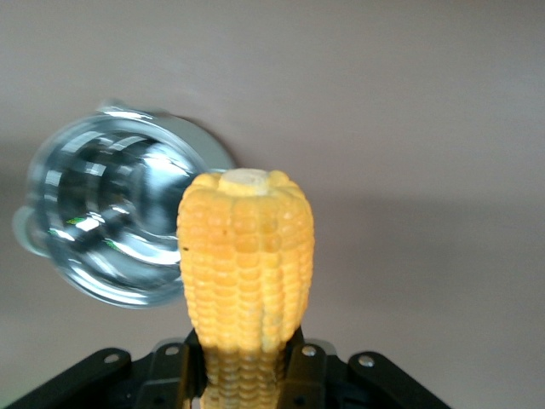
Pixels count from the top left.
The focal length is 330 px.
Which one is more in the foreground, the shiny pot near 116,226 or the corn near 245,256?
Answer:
The corn is closer.
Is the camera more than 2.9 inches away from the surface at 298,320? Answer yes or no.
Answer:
Yes
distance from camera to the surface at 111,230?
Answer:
That's 0.484 metres.
